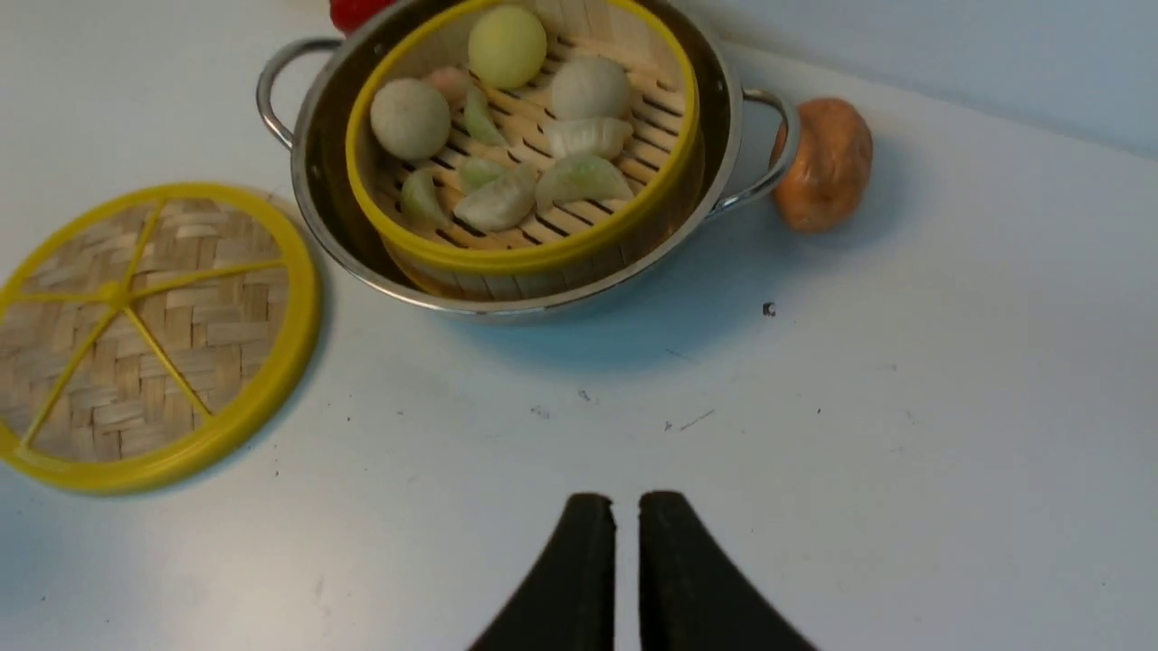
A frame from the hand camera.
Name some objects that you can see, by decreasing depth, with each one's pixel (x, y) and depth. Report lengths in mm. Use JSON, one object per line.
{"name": "white dumpling", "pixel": [410, 118], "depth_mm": 523}
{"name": "white dumpling", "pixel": [419, 202], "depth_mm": 513}
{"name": "woven bamboo lid", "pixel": [155, 333], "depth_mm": 513}
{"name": "white dumpling", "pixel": [584, 87], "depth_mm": 500}
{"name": "metal colander with handles", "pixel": [330, 211], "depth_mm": 496}
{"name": "white dumpling", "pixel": [603, 137], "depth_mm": 495}
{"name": "white dumpling", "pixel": [502, 203], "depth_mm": 493}
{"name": "brown potato", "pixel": [827, 181], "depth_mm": 489}
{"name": "white dumpling", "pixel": [577, 177], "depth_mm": 487}
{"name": "yellow bamboo steamer basket", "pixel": [559, 249], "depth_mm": 445}

